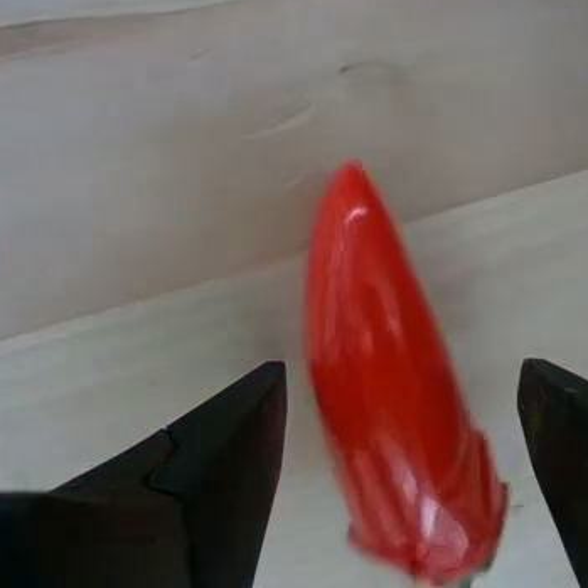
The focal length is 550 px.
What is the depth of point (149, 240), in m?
0.100
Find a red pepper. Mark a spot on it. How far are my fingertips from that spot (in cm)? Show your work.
Where the fingertips would meet: pixel (391, 386), depth ≈ 11.0 cm
Red pepper: pixel (411, 460), depth ≈ 9.1 cm
Ahead = object depth - fingertip depth = 9.1 - 11.0 = -1.9 cm
Right of the fingertips ≈ 0.2 cm
Down from the fingertips ≈ 0.9 cm
Straight-line distance = sqrt(ahead^2 + right^2 + down^2) = sqrt((-1.9)^2 + 0.2^2 + 0.9^2) = 2.1 cm
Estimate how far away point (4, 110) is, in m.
0.091
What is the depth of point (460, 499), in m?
0.095
